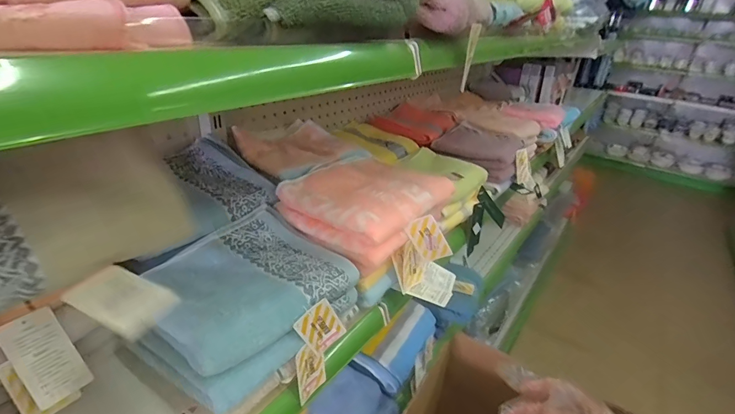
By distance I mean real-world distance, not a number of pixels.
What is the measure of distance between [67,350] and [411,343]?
0.556 metres

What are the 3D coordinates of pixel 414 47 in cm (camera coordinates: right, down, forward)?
(4.4, -14.8, 34.7)

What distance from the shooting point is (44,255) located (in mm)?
278

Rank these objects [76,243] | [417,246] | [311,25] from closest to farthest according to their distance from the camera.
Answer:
[311,25]
[76,243]
[417,246]

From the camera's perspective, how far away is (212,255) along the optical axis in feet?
1.354

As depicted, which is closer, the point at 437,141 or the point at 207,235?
the point at 207,235

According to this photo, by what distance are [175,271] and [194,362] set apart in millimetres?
120

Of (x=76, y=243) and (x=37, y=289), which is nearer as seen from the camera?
(x=37, y=289)

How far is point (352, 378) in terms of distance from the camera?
0.679 metres

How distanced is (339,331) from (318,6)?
30.4 cm

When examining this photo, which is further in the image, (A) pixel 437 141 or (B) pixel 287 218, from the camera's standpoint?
(A) pixel 437 141

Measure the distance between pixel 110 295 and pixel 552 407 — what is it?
14.21 inches

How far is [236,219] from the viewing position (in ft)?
1.552

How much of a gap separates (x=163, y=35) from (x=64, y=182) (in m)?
0.179

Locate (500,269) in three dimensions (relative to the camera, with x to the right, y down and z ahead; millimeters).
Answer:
(547, 256, 1537)

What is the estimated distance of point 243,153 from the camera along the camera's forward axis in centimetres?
59.0

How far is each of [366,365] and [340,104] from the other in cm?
56.9

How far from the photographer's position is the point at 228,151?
1.855ft

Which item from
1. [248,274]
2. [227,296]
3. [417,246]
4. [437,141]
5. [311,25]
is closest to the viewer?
[311,25]

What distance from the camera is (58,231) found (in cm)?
28.4

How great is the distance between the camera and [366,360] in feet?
2.225

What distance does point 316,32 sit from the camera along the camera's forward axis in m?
0.252

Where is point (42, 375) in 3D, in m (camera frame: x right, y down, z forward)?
(-0.278, 0.144, 0.319)
